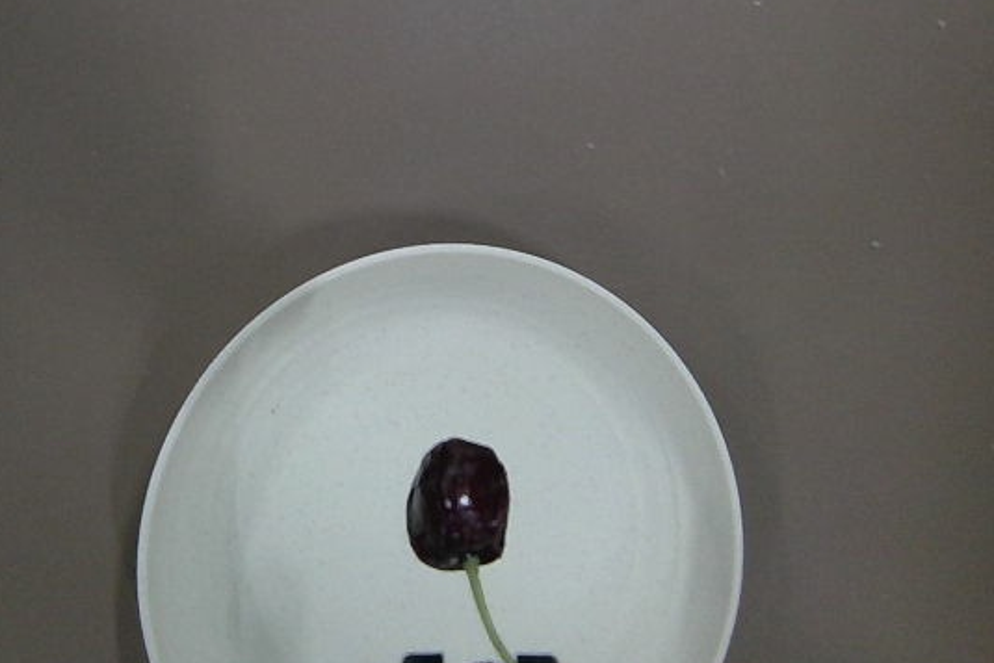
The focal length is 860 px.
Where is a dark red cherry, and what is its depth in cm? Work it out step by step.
Location: (459, 502)
Endpoints: (457, 439), (457, 567)
Apparent size = 567 - 439 = 128 px
True size ≈ 2.5 cm
Depth = focal length × true size / apparent size = 860 × 2.5 / 128 = 16.8 cm
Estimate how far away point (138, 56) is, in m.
0.30
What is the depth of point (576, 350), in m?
0.30
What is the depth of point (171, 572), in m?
0.27
